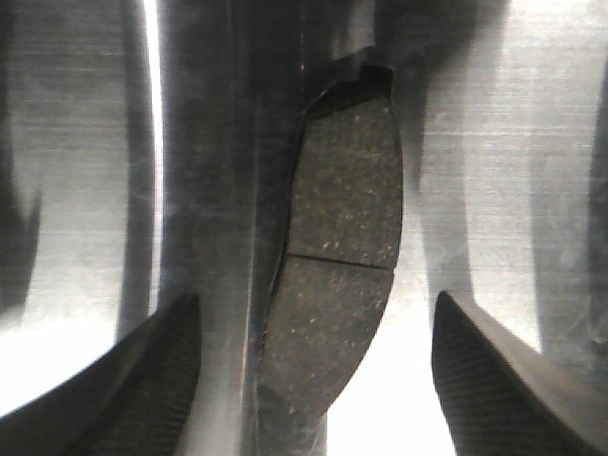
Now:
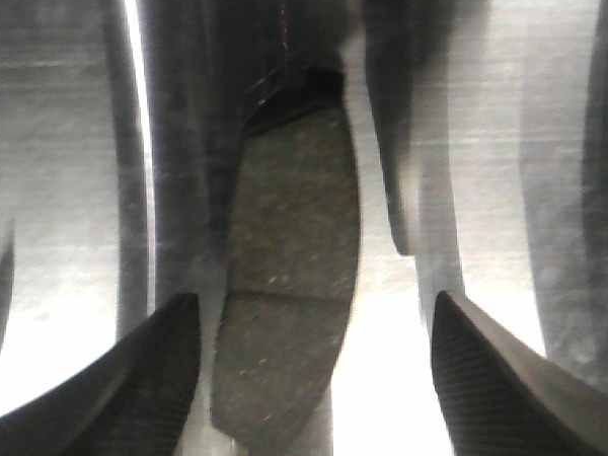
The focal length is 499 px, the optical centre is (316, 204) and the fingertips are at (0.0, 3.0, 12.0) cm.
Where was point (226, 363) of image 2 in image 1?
[279, 321]
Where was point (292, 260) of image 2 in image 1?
[344, 228]
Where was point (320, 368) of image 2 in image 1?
[363, 330]
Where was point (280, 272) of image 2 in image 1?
[333, 238]
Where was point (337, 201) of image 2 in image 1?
[386, 176]
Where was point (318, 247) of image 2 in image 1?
[368, 217]
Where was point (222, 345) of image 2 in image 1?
[276, 304]
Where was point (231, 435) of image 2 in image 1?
[276, 389]
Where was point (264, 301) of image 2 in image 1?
[317, 265]
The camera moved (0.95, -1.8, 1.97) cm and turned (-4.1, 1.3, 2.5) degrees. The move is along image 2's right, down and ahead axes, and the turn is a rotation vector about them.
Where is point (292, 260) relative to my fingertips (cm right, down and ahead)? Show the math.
In image 1: (344, 228)
Lens distortion: small
Without the rotation = (344, 228) rotated by (4.1, -1.3, -2.5) degrees = (333, 191)
Shift in y = 191 - 260 = -69 px
Pixels from centre = 191 - 204 = -13 px
Depth = (focal length × move down - pixels from centre × move ahead) / shift = (499 × (-1.8) - (-13) × 1.97) / (-69) = (-898.2 - (-25.61)) / (-69) = -872.59 / (-69) = 12.6 cm
Right of the camera = (x - centre x) × depth / focal length = (292 - 316) × 12.6 / 499 = -0.6 cm
Down from the camera = (y - centre y) × depth / focal length = (260 - 204) × 12.6 / 499 = 1.4 cm
From the fingertips = (right, down, depth) - fingertips = (-0.6, 1.4, 12.6) - (0.0, 3.0, 12.0) = (-0.6, -1.6, 0.6) cm
Would the fingertips close on that exact spot? maybe
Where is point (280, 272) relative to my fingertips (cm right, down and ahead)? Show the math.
In image 1: (333, 238)
Lens distortion: small
Without the rotation = (333, 238) rotated by (4.1, -1.3, -2.5) degrees = (322, 202)
Shift in y = 202 - 272 = -70 px
Pixels from centre = 202 - 204 = -2 px
Depth = (focal length × move down - pixels from centre × move ahead) / shift = (499 × (-1.8) - (-2) × 1.97) / (-70) = (-898.2 - (-3.94)) / (-70) = -894.26 / (-70) = 12.8 cm
Right of the camera = (x - centre x) × depth / focal length = (280 - 316) × 12.8 / 499 = -0.9 cm
Down from the camera = (y - centre y) × depth / focal length = (272 - 204) × 12.8 / 499 = 1.7 cm
From the fingertips = (right, down, depth) - fingertips = (-0.9, 1.7, 12.8) - (0.0, 3.0, 12.0) = (-0.9, -1.3, 0.8) cm
Would the fingertips close on that exact spot? maybe
